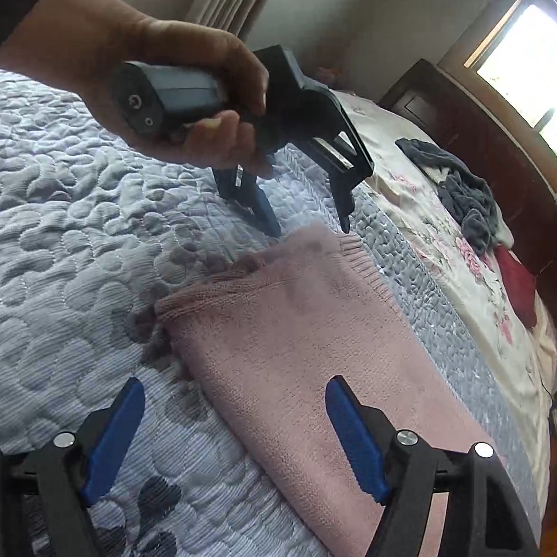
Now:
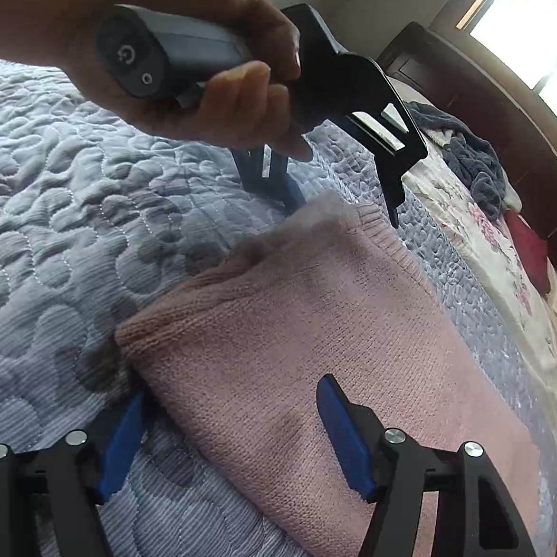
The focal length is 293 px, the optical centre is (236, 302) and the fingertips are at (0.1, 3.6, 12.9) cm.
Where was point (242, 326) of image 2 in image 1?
[240, 311]
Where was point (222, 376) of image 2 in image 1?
[225, 342]
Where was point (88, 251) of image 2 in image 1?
[133, 251]
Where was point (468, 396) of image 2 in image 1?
[435, 405]
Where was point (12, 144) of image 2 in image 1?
[70, 159]
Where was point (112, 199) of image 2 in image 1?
[151, 215]
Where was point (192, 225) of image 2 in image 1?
[208, 241]
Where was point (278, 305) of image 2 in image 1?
[267, 302]
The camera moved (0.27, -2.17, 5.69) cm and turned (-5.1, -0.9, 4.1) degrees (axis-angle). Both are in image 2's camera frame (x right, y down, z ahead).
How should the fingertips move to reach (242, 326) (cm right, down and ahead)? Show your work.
Match in image 1: (240, 311)
Lens distortion: small
With the camera's turn undone = (240, 311) rotated by (5.1, 0.9, -4.1) degrees = (244, 284)
Parallax in y = 284 − 326 = -42 px
Pixels from centre = 284 − 302 = -18 px
Depth = (focal length × move down − pixels from centre × move ahead) / parallax = (293 × (-2.17) − (-18) × 5.69) / (-42) = (-635.81 − (-102.42)) / (-42) = -533.39 / (-42) = 12.7 cm
Right of the camera = (x − centre x) × depth / focal length = (242 − 236) × 12.7 / 293 = 0.3 cm
Down from the camera = (y − centre y) × depth / focal length = (326 − 302) × 12.7 / 293 = 1.0 cm
Offset = (right, down, depth) − fingertips = (0.3, 1.0, 12.7) − (0.1, 3.6, 12.9) = (0.2, -2.6, -0.2) cm
If I closed now, would that point be between the fingertips? no
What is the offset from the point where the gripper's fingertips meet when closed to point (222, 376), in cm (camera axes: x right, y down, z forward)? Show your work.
Match in image 1: (225, 342)
Lens distortion: small
With the camera's turn undone = (225, 342) rotated by (5.1, 0.9, -4.1) degrees = (232, 316)
Parallax in y = 316 − 376 = -60 px
Pixels from centre = 316 − 302 = 14 px
Depth = (focal length × move down − pixels from centre × move ahead) / parallax = (293 × (-2.17) − 14 × 5.69) / (-60) = (-635.81 − 79.66) / (-60) = -715.47 / (-60) = 11.9 cm
Right of the camera = (x − centre x) × depth / focal length = (222 − 236) × 11.9 / 293 = -0.6 cm
Down from the camera = (y − centre y) × depth / focal length = (376 − 302) × 11.9 / 293 = 3.0 cm
Offset = (right, down, depth) − fingertips = (-0.6, 3.0, 11.9) − (0.1, 3.6, 12.9) = (-0.7, -0.6, -1.0) cm
If I closed now, would that point be between the fingertips? yes
